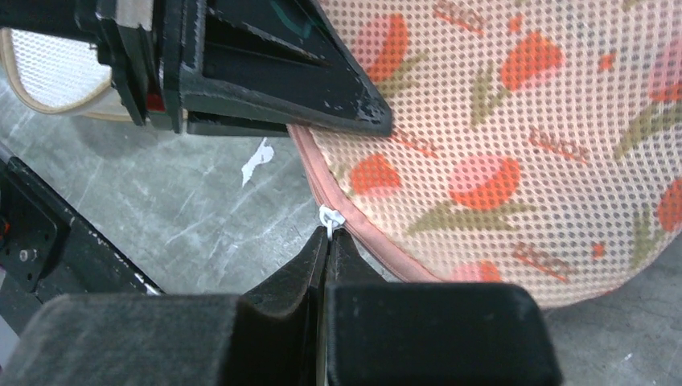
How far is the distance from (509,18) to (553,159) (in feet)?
0.189

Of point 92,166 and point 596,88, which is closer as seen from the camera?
point 596,88

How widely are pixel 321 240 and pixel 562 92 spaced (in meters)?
0.103

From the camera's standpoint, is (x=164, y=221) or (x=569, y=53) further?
(x=164, y=221)

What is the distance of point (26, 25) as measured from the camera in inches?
4.00

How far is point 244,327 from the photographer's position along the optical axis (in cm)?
3.6

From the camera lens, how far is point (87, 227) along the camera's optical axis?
0.293m

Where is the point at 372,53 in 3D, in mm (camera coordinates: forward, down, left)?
(142, -56, -10)

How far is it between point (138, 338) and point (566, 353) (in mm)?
195

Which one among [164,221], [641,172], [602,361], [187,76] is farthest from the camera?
[164,221]

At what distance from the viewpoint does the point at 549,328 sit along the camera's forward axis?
16.9cm

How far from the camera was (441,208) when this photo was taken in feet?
0.417

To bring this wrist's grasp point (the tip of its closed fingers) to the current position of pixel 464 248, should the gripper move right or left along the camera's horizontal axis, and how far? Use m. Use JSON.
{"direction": "right", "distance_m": 0.048}

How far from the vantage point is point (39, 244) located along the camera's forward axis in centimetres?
30.1

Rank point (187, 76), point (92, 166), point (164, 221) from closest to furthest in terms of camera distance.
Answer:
point (187, 76), point (164, 221), point (92, 166)

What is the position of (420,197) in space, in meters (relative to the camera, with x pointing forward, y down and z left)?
(0.128, 0.002, -0.027)

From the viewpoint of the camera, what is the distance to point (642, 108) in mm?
123

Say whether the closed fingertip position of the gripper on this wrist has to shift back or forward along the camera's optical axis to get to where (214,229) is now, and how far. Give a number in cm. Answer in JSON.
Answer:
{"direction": "forward", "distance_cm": 9.7}

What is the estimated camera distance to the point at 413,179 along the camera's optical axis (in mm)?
130

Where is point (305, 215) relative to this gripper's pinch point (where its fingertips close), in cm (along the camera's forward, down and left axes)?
(7.2, -0.4, 2.1)

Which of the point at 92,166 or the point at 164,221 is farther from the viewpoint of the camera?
the point at 92,166

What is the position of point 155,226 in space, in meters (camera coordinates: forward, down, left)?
(0.267, 0.027, 0.147)

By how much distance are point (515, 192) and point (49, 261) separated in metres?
0.370

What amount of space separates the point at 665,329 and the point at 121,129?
373mm

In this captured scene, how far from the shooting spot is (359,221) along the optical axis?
0.415ft

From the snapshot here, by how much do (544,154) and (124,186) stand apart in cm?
29.7

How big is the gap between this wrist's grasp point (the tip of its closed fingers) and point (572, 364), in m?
0.131
